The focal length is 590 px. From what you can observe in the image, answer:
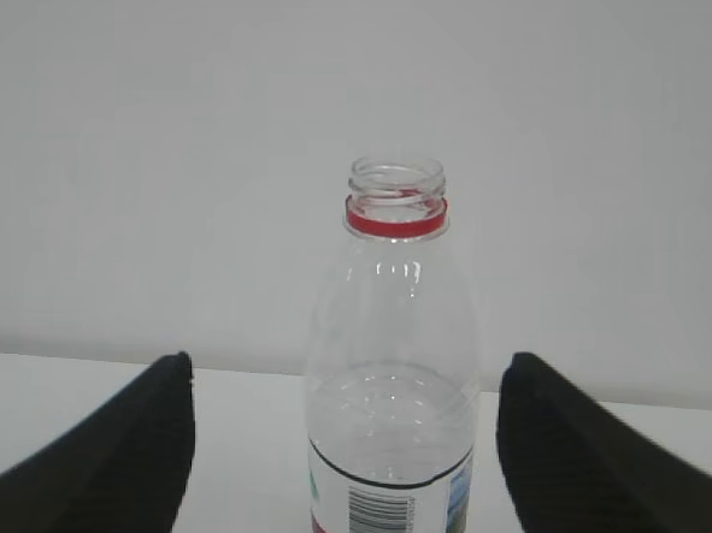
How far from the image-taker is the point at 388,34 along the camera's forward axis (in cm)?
34.7

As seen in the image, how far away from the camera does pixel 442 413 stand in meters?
0.200

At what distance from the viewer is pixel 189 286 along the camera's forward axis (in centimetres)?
44.6

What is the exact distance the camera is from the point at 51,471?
76 millimetres

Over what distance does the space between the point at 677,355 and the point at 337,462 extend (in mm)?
318

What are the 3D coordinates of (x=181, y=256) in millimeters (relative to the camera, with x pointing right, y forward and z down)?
(-129, 435, -7)

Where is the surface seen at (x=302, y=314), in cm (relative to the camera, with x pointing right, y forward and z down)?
(-4.0, 44.6, 3.6)

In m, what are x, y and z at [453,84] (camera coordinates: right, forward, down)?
(0.059, 0.356, -0.110)

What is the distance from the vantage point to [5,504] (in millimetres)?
69

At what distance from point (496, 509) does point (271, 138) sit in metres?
0.263

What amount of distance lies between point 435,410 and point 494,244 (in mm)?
223

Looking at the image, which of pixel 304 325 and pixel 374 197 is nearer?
pixel 374 197

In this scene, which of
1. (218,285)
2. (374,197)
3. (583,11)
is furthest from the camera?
(218,285)

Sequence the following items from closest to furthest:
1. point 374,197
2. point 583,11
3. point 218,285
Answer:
point 374,197
point 583,11
point 218,285

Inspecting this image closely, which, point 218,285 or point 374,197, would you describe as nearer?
point 374,197

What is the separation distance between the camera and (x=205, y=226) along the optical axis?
16.58 inches

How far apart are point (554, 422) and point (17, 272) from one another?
46.9 cm

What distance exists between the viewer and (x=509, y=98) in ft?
1.168

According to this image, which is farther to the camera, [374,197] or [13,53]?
[13,53]

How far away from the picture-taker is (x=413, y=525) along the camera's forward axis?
211 millimetres

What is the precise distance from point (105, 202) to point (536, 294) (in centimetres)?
31.2

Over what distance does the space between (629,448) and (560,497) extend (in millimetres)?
15

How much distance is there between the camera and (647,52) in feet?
1.102
